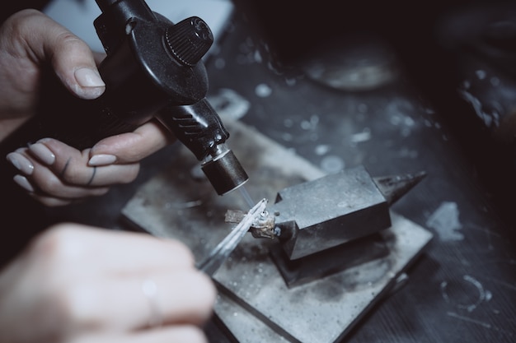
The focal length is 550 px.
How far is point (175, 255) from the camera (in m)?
0.221
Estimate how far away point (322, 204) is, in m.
0.296
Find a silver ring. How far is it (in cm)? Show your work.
Location: (152, 303)
Edge pixels: (147, 279), (157, 326)
Size in pixels = √((157 - 147)² + (326 - 279)²) = 48 px
Actual size ≈ 1.8 cm
Distance from the camera = focal length · actual size / size in pixels = 550 · 1.8 / 48 = 20.6 cm
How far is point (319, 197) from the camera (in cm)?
30.0
